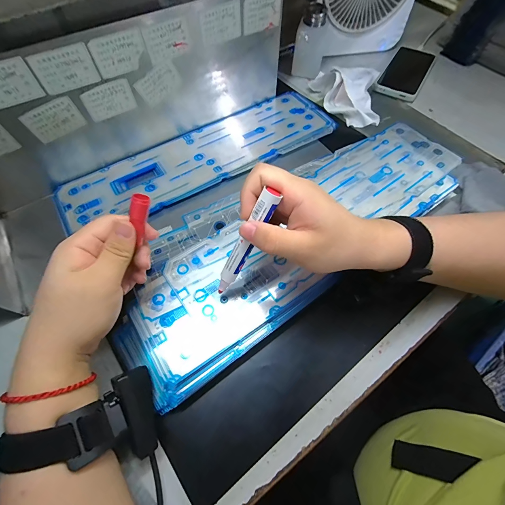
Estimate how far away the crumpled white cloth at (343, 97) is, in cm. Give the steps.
Endpoints: (308, 81), (375, 81)
Physical size: about 11.5 cm
Size in the image = 375 - 308 = 67 px
Focal length: about 270 px
Distance = focal length * physical size / size in the image = 270 * 11.5 / 67 = 46.3 cm
